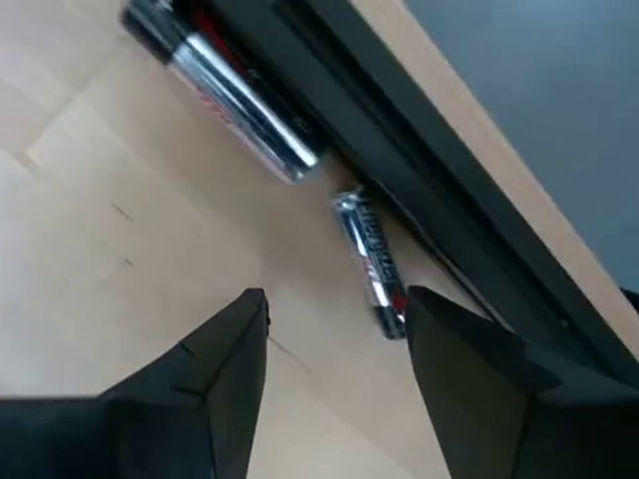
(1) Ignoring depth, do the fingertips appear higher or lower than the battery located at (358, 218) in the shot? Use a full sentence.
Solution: The fingertips are lower in the shot.
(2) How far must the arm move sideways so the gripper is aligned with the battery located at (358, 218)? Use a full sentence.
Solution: The lateral move that lines the hand up with the battery located at (358, 218) is 0.5 cm right.
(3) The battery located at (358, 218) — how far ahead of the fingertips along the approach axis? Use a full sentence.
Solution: The along-axis distance from the fingertips to the battery located at (358, 218) works out to 0.9 cm.
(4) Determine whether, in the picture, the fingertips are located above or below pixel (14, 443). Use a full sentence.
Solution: In the picture, the fingertips are above pixel (14, 443).
